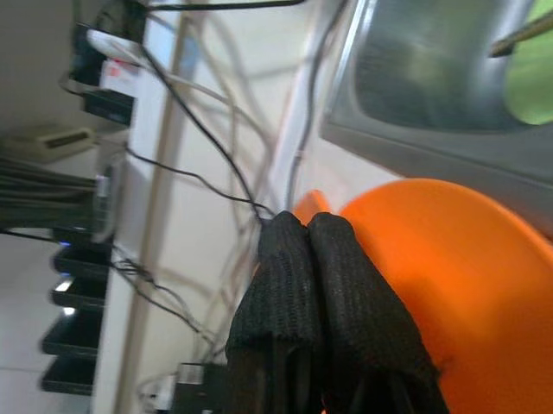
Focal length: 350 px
How far is pixel (181, 159) from me, looking through this camera? Answer: 51 cm
Let me know the depth of pixel (282, 57). Answer: 49 cm
Check which of pixel (73, 74) and pixel (189, 326) is farther from the camera. Answer: pixel (189, 326)
In this photo, does pixel (93, 236) lie less than 80 cm from the point the shot was taken from? Answer yes or no. Answer: yes
Is pixel (286, 34) nearer the camera than pixel (346, 91), or is it the reverse? Answer: pixel (346, 91)
